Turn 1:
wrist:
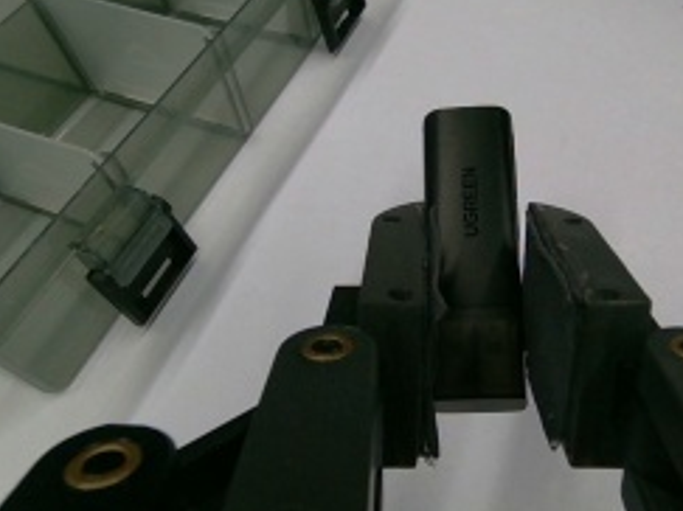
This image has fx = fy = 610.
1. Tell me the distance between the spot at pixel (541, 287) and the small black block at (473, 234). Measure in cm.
1.8
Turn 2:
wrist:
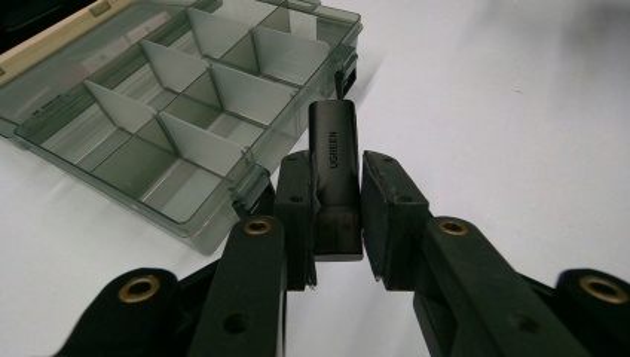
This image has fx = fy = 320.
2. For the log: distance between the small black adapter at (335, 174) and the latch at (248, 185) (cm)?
7.7
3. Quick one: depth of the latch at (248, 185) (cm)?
16.6
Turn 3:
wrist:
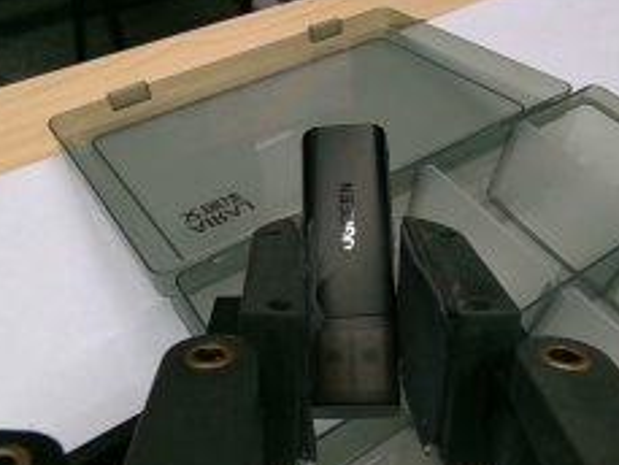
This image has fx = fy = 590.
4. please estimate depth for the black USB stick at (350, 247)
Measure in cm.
10.4
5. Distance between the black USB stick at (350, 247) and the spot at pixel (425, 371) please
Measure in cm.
2.8
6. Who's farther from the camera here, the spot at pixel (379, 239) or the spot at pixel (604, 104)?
spot at pixel (604, 104)
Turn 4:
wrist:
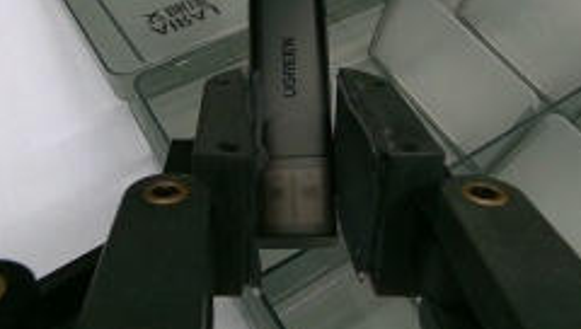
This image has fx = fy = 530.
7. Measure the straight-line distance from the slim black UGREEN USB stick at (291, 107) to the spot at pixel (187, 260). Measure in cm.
4.9
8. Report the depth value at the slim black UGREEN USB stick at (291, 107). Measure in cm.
10.3
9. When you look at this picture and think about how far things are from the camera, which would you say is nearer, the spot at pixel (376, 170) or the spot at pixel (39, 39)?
spot at pixel (376, 170)
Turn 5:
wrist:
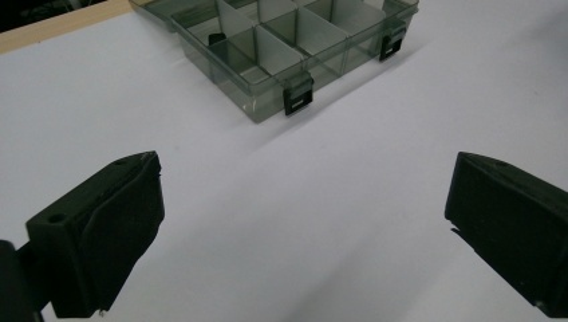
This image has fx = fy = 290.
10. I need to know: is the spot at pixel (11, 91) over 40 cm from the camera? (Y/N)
N
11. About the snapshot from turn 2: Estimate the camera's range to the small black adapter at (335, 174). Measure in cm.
10.1
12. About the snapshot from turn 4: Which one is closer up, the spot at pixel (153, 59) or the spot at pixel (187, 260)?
spot at pixel (187, 260)
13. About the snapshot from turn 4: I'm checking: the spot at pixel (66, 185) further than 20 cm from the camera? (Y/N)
N
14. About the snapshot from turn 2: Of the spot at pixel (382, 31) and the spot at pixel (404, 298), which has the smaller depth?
spot at pixel (404, 298)
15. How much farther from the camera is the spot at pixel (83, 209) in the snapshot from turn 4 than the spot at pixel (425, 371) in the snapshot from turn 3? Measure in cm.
7.8
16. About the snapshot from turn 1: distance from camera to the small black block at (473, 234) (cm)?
10.0
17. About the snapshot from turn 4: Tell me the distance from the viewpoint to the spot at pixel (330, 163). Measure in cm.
10.1
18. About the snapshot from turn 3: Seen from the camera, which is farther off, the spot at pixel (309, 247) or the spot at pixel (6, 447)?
spot at pixel (309, 247)
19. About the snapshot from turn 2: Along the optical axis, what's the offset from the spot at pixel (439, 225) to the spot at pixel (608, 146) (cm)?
13.9
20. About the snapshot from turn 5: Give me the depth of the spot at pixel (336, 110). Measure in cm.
24.4
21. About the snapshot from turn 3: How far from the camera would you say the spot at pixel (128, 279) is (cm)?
22.3
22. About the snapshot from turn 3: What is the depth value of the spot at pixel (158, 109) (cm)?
27.9
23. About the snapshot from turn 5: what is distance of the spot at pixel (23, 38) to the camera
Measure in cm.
31.2
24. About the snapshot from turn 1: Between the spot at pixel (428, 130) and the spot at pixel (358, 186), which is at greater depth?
spot at pixel (358, 186)
